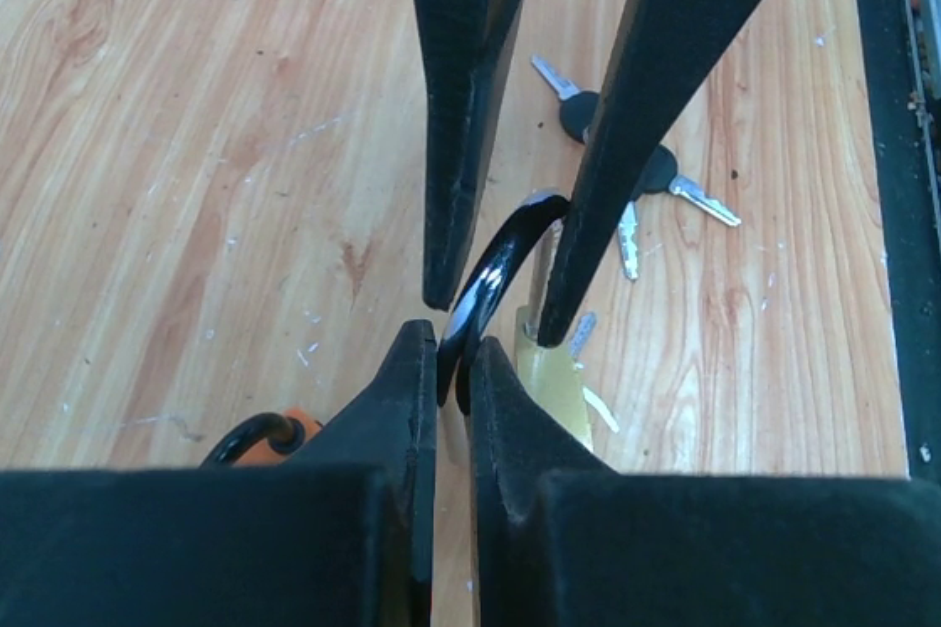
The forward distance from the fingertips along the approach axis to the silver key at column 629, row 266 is 9 centimetres.
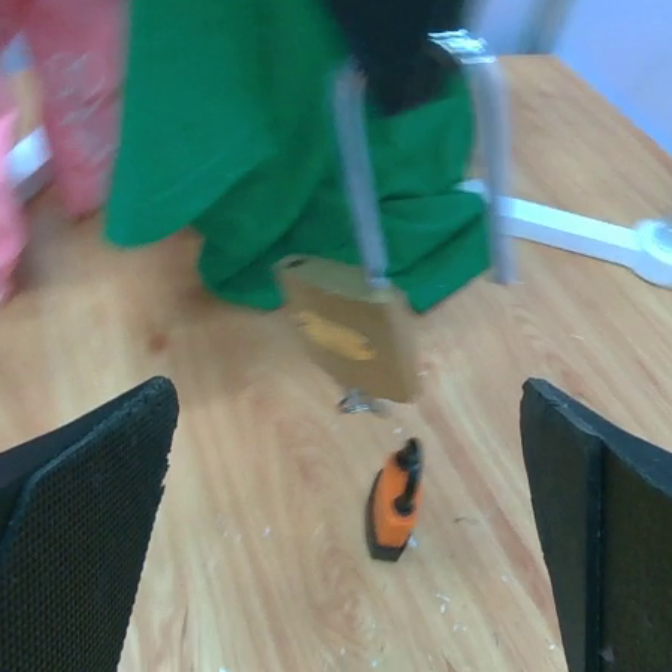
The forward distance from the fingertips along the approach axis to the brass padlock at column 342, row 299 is 6 centimetres.
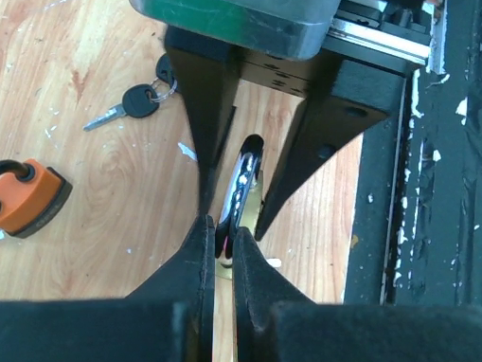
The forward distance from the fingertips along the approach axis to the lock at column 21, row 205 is 5 centimetres.
